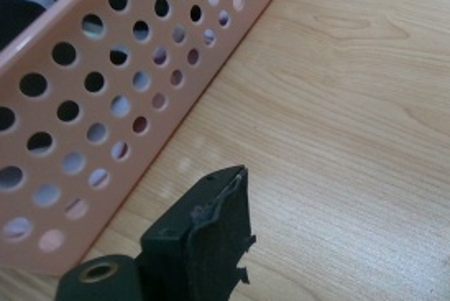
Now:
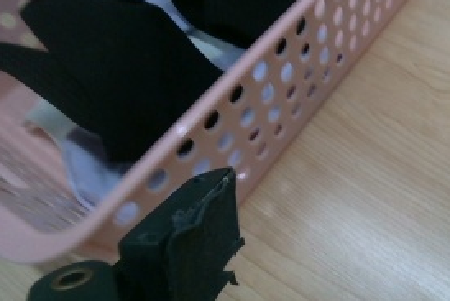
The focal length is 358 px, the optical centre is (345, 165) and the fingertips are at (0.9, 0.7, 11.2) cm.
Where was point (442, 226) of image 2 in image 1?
[348, 174]
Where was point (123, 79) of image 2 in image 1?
out of view
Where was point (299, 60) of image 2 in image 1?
[157, 17]
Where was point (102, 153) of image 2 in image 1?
out of view
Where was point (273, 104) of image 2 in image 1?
[135, 71]
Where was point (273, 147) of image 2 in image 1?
[157, 121]
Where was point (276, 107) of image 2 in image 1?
[142, 75]
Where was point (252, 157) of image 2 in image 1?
[126, 131]
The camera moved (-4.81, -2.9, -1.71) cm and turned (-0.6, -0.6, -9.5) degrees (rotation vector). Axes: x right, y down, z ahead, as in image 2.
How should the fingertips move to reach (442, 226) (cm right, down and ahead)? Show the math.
In image 1: (348, 174)
Lens distortion: small
Corrected for the turn = (348, 174) rotated by (0.6, 0.6, 9.5) degrees = (351, 171)
Parallax in x = 351 - 442 = -91 px
Pixels from centre = 351 - 345 = 6 px
Depth = (focal length * move right - pixels from centre * move ahead) / parallax = (358 * (-4.81) - 6 * (-1.71)) / (-91) = (-1721.98 - (-10.26)) / (-91) = -1711.72 / (-91) = 18.8 cm
Right of the camera = (x - centre x) * depth / focal length = (442 - 345) * 18.8 / 358 = 5.1 cm
Down from the camera = (y - centre y) * depth / focal length = (226 - 165) * 18.8 / 358 = 3.2 cm
From the fingertips = (right, down, depth) - fingertips = (5.1, 3.2, 18.8) - (0.9, 0.7, 11.2) = (4.2, 2.5, 7.6) cm
Between the fingers? no
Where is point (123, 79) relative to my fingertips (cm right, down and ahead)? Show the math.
In image 1: out of view, so can't triangulate
Estimated depth ≈ 18.6 cm
Right of the camera = (x - centre x) * depth / focal length = (123 - 345) * 18.6 / 358 = -11.5 cm
Down from the camera = (y - centre y) * depth / focal length = (79 - 165) * 18.6 / 358 = -4.5 cm
From the fingertips = (right, down, depth) - fingertips = (-11.5, -4.5, 18.6) - (0.9, 0.7, 11.2) = (-12.4, -5.2, 7.4) cm
Between the fingers? no
